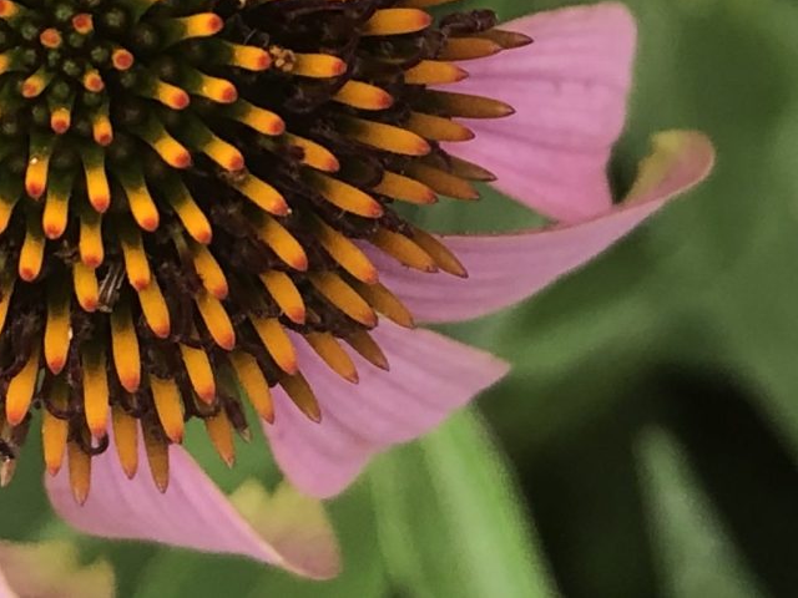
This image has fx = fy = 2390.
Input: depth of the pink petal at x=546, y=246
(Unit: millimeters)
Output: Around 100 mm.
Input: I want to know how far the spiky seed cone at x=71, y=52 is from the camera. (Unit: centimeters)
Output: Around 10.2 cm.
